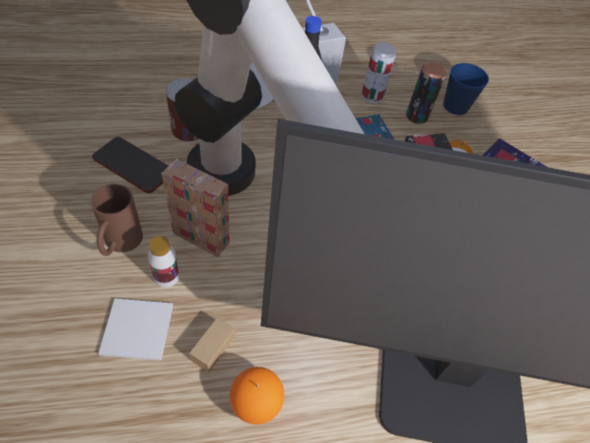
### The mug at pixel (117, 224) is less than 170 cm from camera, true? (Y/N)
Y.

### Given point (329, 177) and point (154, 359), return the one farther from the camera.
Point (154, 359).

### which one closer to camera, point (98, 14) or the box at pixel (212, 344)?
The box at pixel (212, 344).

### Given point (215, 208) and point (322, 43), return the one farther from the camera.
Point (322, 43).

### Give me the depth of the tile at pixel (136, 329). (Unit: cm)
Approximately 78 cm.

